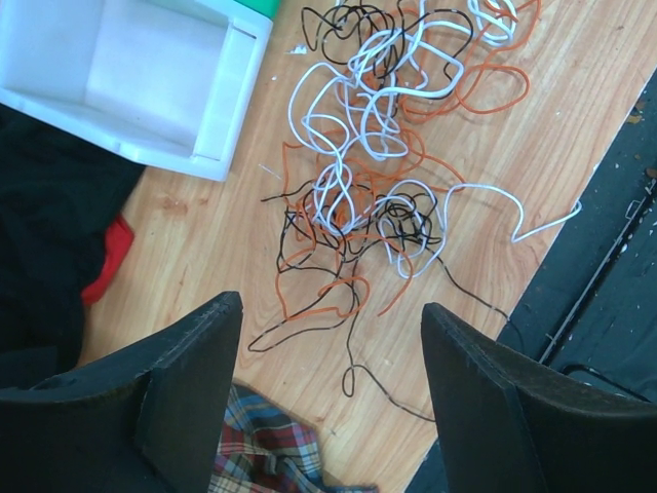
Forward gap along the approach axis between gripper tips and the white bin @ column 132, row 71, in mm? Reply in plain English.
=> Looking down the gripper's axis, the fingertips are behind the white bin @ column 132, row 71 by 273 mm.
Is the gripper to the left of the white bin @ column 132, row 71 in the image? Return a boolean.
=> False
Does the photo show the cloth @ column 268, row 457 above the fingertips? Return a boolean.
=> False.
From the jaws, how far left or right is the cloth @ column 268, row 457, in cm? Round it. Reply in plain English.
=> In the left-right direction, the cloth @ column 268, row 457 is displaced from the claw by 5 cm left.
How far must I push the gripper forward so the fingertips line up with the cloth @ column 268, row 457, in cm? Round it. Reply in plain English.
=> Along the gripper's pointing direction, the cloth @ column 268, row 457 lies ahead of the fingertips by 2 cm.
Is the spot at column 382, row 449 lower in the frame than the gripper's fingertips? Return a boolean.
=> True.
